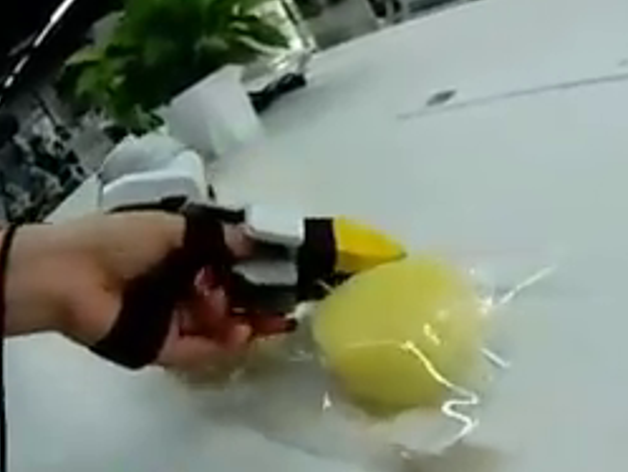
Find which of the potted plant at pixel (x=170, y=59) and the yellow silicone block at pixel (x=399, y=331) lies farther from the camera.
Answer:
That's the potted plant.
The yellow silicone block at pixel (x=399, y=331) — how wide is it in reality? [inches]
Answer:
Maybe 3.1 in.
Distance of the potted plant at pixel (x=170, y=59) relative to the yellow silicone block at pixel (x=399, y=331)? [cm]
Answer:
Around 70.1 cm.
